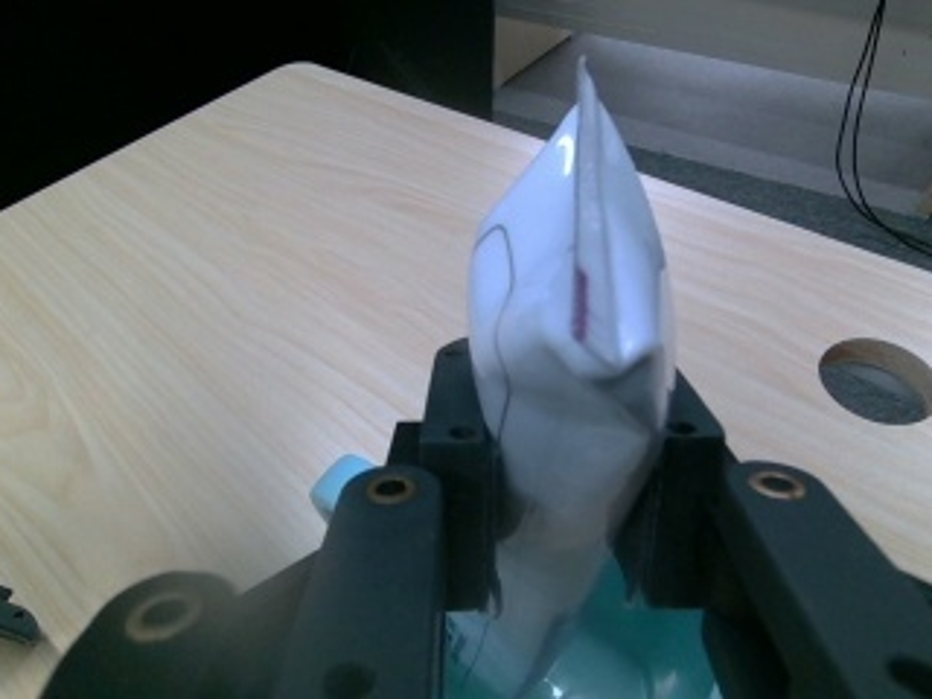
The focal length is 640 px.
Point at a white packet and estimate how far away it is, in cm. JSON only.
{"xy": [569, 283], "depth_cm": 7.0}
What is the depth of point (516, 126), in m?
1.81
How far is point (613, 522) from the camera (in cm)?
8.5
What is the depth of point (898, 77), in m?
1.19
